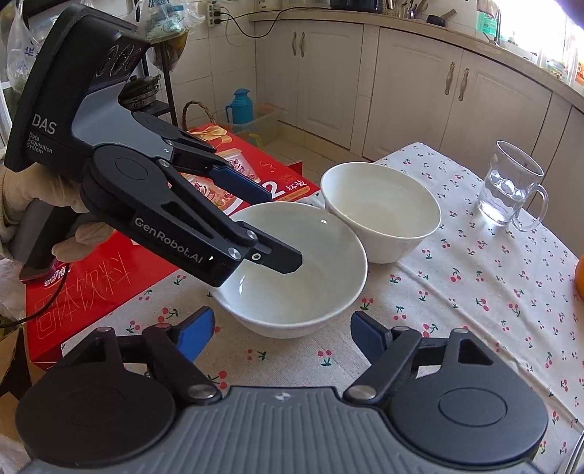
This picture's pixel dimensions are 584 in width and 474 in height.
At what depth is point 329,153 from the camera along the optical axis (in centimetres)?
146.4

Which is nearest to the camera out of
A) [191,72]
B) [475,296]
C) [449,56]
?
[475,296]

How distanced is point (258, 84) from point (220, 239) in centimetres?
182.2

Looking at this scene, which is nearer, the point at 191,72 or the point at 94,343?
the point at 94,343

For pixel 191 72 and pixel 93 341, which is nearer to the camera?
pixel 93 341

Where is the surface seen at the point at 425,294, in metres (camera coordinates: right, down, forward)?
(0.128, 0.040, 0.219)

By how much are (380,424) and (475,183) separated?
454mm

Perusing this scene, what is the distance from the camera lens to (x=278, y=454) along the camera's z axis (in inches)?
1.45

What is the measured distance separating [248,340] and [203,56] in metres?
1.617

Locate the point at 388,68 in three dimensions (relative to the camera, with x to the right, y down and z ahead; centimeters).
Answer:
(45.4, -78.6, 91.4)

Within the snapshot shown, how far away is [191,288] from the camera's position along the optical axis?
22.1 cm

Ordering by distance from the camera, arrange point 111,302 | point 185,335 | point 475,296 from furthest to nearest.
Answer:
point 111,302 → point 475,296 → point 185,335

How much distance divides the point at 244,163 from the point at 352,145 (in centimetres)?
108.8

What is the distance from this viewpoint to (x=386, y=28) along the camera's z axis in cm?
78.8

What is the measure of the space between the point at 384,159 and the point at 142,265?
36.0 centimetres

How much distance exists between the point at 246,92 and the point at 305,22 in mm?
536

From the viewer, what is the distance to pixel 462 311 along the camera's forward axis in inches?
8.06

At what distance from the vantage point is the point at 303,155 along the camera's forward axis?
4.969 feet

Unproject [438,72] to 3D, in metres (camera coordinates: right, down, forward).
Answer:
(0.608, -0.694, 0.762)

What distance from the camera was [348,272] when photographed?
0.608ft

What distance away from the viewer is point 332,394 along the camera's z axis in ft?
0.180

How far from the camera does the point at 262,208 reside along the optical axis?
214 mm

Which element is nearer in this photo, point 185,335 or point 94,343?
point 94,343
